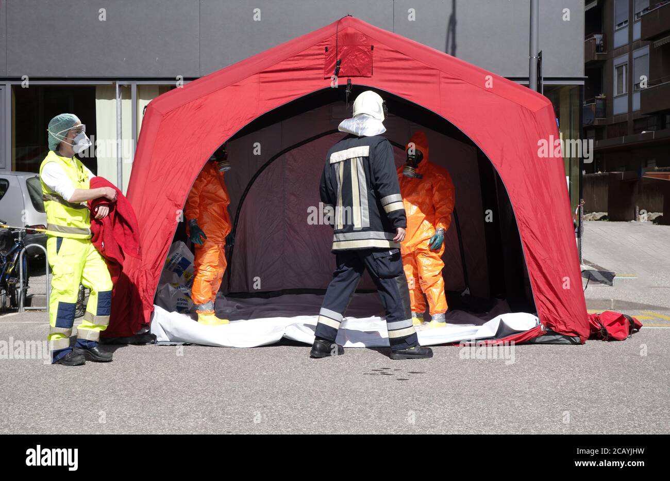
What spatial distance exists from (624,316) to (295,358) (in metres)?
3.06

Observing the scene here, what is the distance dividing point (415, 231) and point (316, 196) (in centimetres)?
244

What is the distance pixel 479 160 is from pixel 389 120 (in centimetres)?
126

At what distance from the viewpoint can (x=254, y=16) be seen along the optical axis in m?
11.7

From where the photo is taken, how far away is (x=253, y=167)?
8.64 m

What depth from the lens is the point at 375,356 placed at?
5.70 meters

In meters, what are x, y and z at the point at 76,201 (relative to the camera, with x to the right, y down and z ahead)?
(-1.82, -0.27, 5.11)

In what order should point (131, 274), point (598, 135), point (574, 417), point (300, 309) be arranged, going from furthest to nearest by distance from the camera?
point (598, 135) → point (300, 309) → point (131, 274) → point (574, 417)

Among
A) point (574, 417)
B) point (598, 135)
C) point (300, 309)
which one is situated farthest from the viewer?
point (598, 135)

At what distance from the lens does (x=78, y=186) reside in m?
5.30

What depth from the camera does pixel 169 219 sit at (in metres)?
6.13

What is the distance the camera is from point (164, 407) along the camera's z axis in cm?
409

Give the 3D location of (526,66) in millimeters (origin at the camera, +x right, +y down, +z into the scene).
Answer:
(3126, -2840, 11859)

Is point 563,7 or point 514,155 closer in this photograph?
point 514,155

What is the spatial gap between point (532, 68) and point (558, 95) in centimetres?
375

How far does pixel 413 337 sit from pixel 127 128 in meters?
7.80

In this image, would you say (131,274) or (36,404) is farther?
(131,274)

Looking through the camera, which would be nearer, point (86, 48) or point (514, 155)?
point (514, 155)

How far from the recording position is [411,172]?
6.79 meters

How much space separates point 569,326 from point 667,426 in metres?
2.24

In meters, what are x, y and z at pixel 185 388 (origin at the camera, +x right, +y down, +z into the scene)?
(-0.93, 0.93, 4.55)

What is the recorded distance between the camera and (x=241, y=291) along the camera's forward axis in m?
8.91

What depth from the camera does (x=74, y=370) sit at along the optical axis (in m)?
5.08
